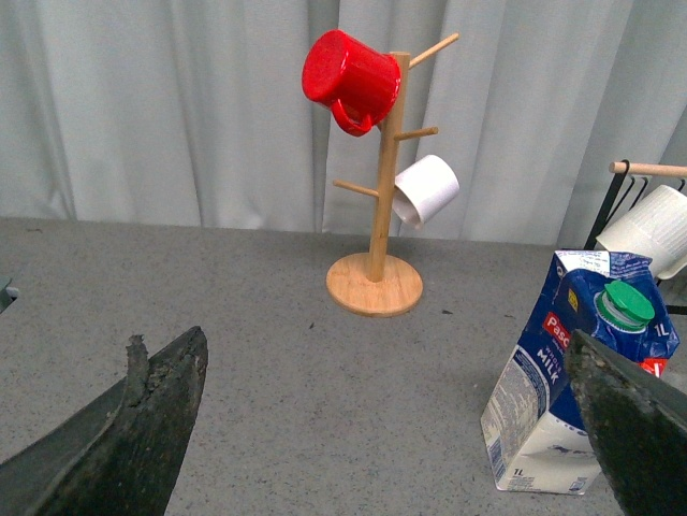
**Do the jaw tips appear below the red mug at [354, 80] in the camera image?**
Yes

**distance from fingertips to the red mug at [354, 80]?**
Around 0.327 m

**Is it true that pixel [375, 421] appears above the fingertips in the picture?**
No

